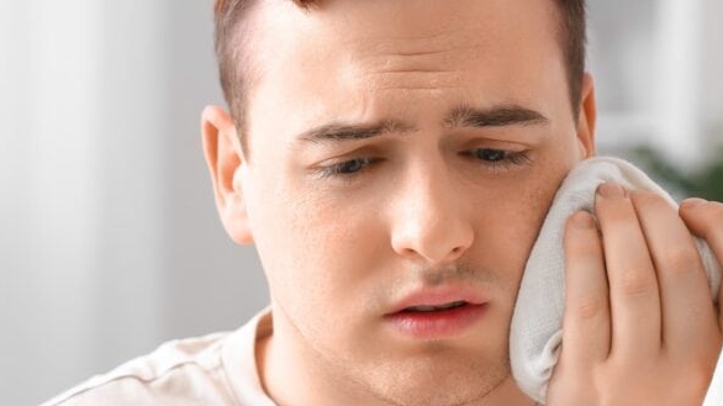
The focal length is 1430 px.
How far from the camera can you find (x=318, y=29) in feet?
3.94

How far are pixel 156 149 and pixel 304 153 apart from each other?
2087 millimetres

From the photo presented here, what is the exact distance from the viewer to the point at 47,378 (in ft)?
9.04

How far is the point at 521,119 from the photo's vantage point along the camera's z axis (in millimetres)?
1194

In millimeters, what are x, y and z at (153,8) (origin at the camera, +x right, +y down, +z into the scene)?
(-462, -434, 3199)

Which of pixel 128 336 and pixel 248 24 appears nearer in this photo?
pixel 248 24

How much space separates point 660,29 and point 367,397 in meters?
2.79

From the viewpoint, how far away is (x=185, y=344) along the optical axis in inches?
60.0

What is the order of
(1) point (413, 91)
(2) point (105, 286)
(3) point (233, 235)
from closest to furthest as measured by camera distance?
(1) point (413, 91), (3) point (233, 235), (2) point (105, 286)

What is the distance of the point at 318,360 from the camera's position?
1.30 meters

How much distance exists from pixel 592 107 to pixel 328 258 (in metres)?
0.38

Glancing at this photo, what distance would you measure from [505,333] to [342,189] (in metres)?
0.19

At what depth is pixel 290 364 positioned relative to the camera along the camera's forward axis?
1346mm

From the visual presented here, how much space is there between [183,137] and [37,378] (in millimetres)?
888

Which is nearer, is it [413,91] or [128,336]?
[413,91]

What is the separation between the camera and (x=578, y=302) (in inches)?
45.4

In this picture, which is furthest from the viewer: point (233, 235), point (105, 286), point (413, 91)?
point (105, 286)

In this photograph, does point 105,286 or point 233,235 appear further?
point 105,286

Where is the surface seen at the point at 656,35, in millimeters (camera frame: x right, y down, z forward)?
(818, -465, 3928)

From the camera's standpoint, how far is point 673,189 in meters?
3.49

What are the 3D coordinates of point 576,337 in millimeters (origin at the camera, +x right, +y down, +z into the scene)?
(175, 109, 1155)

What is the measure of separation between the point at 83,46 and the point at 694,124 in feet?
5.27

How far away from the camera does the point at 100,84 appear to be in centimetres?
297
